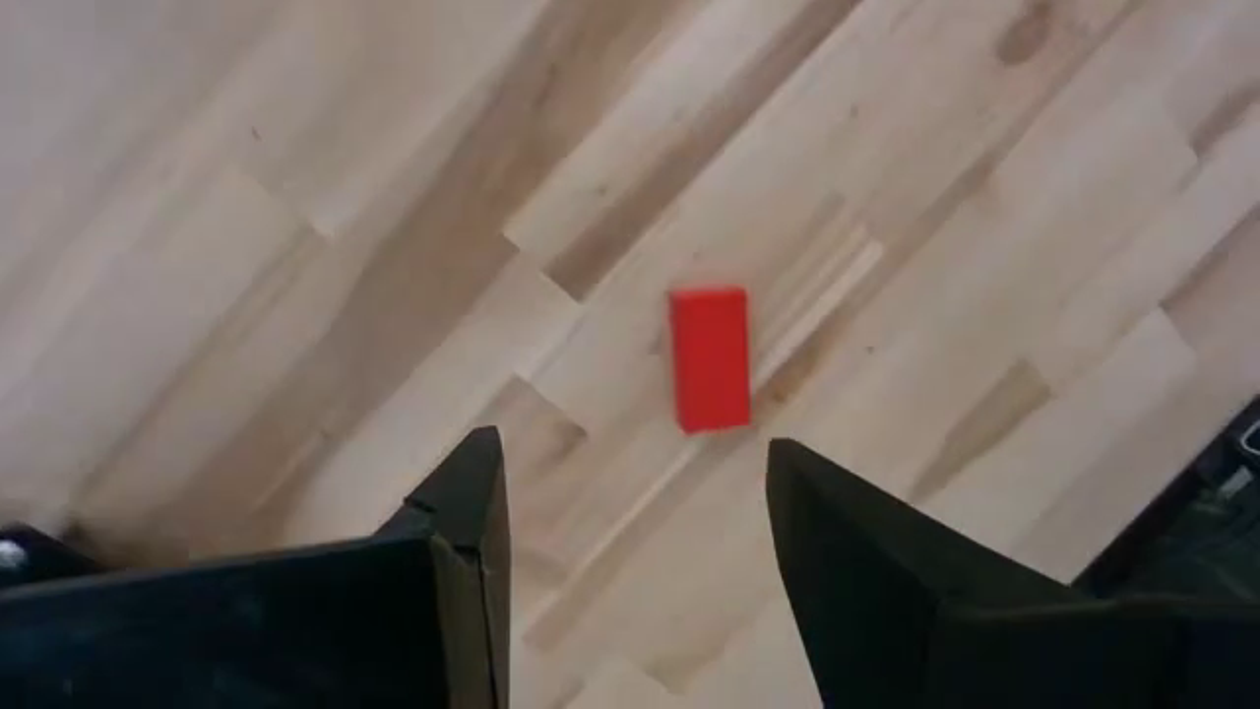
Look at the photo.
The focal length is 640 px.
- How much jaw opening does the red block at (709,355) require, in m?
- Approximately 0.034 meters
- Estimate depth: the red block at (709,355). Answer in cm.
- Approximately 28.0 centimeters
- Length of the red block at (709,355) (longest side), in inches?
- Approximately 2.5 inches
